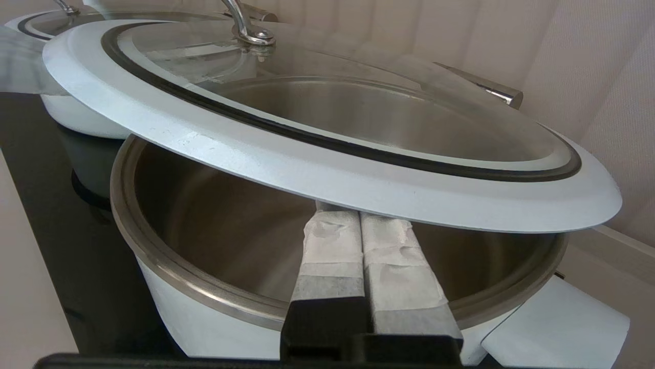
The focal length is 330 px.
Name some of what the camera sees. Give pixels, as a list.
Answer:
- lid (332,169)
- pot (204,307)

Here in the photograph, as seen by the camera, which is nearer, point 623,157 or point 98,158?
point 623,157

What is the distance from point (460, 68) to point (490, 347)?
353mm

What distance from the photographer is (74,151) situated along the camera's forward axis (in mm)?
416

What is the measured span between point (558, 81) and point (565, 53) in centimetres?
2.8

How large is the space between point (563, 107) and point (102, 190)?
0.51 m

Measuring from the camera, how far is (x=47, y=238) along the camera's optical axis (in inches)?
11.78

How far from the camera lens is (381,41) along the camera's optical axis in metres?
0.49

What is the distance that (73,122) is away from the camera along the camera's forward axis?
40.4 cm

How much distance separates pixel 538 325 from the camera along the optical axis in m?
0.17

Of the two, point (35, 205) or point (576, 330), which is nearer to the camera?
point (576, 330)

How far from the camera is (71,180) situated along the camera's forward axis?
370 mm

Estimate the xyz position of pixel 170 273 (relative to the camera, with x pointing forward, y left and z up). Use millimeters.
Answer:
(138, 68, -37)

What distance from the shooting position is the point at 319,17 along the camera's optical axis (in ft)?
1.81

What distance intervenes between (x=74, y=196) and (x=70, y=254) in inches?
3.66

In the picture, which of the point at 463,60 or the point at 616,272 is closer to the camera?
the point at 616,272

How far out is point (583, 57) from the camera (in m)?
0.33

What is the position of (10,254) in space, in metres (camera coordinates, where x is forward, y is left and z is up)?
(0.284, 0.279, -0.061)
